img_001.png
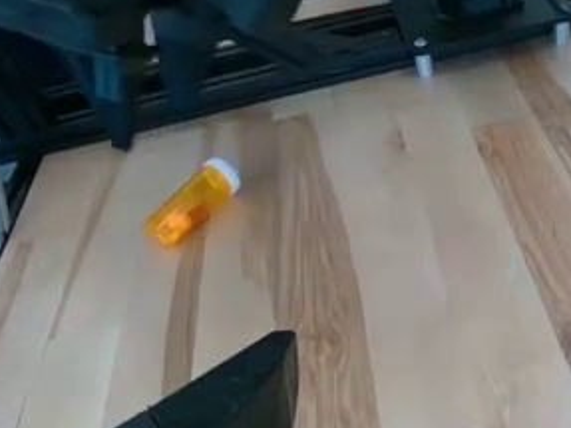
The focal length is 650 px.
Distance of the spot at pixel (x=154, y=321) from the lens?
14.7 in
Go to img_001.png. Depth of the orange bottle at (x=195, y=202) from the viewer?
16.7 in
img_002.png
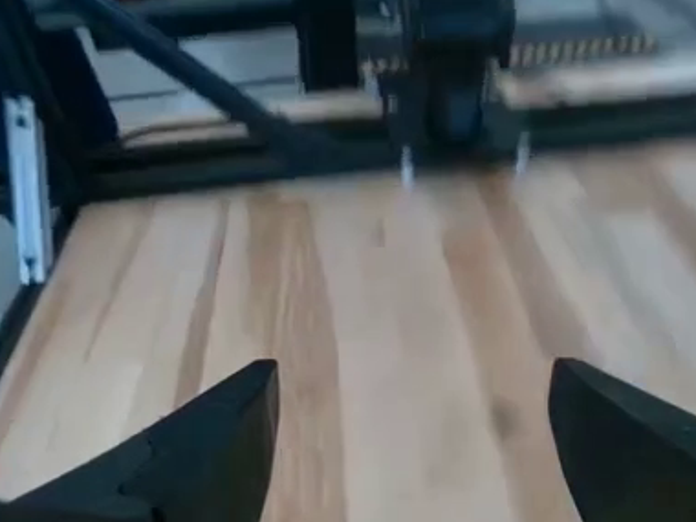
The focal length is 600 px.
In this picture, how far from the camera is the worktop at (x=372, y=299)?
17.3 in
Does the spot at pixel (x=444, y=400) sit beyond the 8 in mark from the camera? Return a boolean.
true
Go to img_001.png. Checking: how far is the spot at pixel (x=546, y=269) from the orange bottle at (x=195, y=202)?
8.7 in
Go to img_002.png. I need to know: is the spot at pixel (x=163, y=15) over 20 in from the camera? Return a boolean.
true
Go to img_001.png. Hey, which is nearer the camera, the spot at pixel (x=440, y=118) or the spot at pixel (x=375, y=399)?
the spot at pixel (x=375, y=399)
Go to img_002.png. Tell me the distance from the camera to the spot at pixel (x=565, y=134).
22.3 in
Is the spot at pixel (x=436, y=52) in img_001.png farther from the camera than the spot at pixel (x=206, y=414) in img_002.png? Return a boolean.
true
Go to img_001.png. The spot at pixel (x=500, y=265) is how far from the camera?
12.9 in
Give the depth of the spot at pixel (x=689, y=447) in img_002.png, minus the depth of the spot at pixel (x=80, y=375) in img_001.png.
-11.4 in
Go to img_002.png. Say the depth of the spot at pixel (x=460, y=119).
21.5 in
